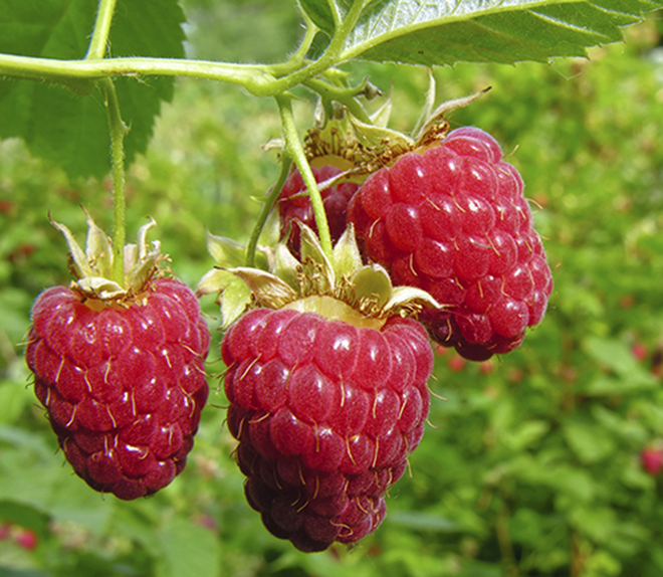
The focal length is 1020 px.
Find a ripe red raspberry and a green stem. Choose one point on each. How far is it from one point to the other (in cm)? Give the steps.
Ripe red raspberry: pixel (323, 417), depth ≈ 9.8 cm
Green stem: pixel (118, 177), depth ≈ 10.5 cm
Gap in the image plane ≈ 3.2 cm
Depth gap = 10.5 - 9.8 = 0.7 cm
Total distance = √(gap in the image plane² + depth gap²) = √(3.2² + 0.7²) = 3.3 cm
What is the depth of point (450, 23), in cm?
10.4
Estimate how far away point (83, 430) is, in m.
0.107
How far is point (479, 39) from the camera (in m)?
0.105
